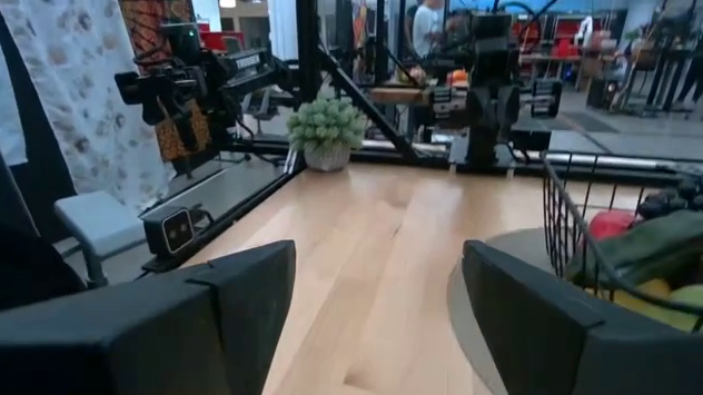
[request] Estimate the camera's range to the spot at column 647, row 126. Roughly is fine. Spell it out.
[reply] four hundred six centimetres
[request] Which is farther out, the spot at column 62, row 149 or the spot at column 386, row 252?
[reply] the spot at column 62, row 149
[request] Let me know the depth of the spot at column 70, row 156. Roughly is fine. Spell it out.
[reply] two hundred thirty-eight centimetres
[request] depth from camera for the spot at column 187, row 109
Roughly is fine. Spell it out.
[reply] seventy-five centimetres
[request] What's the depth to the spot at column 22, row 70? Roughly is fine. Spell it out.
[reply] two hundred three centimetres
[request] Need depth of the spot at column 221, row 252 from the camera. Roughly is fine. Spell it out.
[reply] forty-six centimetres
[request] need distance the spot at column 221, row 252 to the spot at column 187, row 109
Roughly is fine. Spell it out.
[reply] forty-three centimetres
